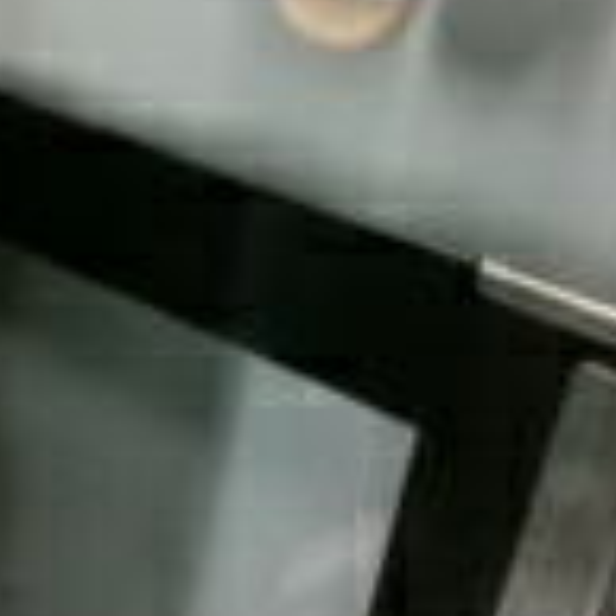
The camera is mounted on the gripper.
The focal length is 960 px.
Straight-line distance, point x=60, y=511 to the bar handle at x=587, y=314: six inches.
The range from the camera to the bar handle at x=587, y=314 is four inches.
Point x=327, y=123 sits seven inches from the camera.
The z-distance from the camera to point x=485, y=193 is six inches.
